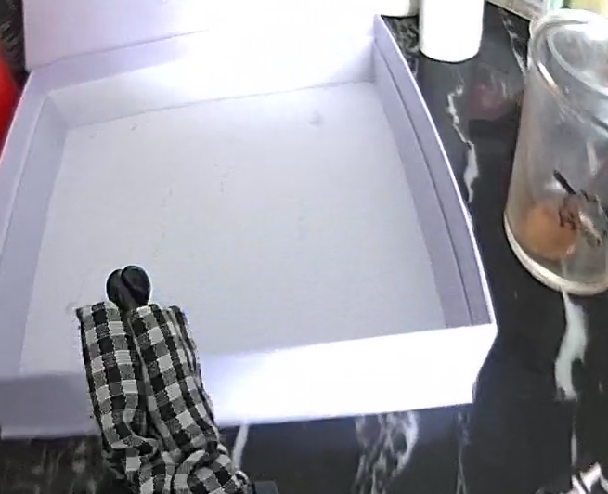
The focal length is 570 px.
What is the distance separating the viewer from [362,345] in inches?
7.82

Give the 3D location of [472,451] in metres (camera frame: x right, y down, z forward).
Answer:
(0.075, 0.084, 0.228)

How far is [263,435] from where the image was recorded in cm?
23.8

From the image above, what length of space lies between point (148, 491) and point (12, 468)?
0.18m

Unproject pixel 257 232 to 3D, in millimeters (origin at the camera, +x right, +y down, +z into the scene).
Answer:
(-24, -8, 301)

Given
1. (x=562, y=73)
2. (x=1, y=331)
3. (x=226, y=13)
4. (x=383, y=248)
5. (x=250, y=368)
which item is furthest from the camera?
(x=226, y=13)

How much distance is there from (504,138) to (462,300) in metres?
0.15

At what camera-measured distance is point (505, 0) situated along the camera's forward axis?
43.3 cm

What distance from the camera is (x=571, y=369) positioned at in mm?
248

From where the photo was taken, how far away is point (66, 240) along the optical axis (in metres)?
0.31

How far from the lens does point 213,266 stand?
29.0 centimetres

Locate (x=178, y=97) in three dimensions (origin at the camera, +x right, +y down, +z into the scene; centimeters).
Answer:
(-7.9, -10.1, 36.4)

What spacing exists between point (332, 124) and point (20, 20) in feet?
0.80

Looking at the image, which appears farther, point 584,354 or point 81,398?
point 584,354

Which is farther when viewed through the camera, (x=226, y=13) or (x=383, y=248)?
(x=226, y=13)

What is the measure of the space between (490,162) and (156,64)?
0.694ft

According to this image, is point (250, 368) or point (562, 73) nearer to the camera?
point (250, 368)

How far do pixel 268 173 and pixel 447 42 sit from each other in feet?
0.57

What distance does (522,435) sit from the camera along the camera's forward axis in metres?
0.23

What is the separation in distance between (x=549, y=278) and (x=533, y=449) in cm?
8.6

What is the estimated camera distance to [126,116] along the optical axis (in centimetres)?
37.0

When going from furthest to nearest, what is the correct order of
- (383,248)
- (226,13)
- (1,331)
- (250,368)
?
(226,13) > (383,248) > (1,331) > (250,368)

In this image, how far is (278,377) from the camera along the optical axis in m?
0.21
